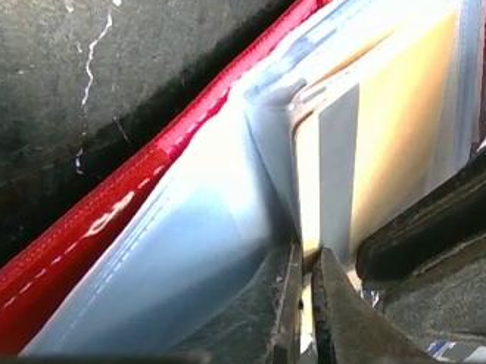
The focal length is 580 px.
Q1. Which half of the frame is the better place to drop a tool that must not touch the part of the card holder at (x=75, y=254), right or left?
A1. Right

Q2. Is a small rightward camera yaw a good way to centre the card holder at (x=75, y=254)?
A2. No

